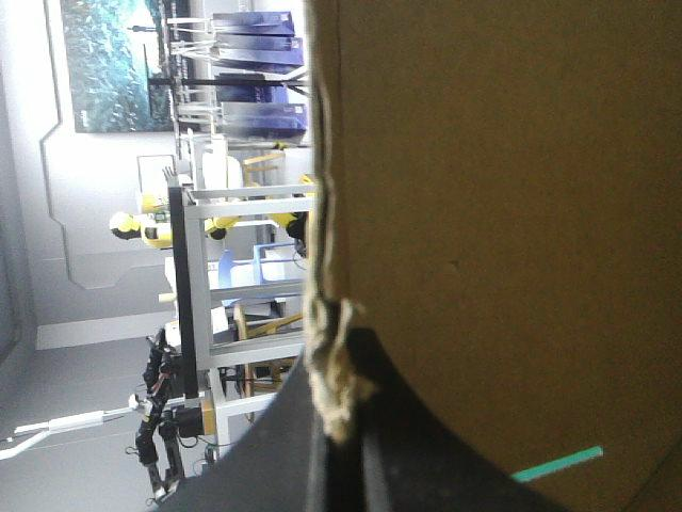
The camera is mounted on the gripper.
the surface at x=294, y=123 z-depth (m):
2.42
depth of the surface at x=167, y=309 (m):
6.24
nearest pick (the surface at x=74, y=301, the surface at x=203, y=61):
surface at x=203, y=61
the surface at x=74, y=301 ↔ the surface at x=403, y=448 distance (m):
6.60
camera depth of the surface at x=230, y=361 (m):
1.94
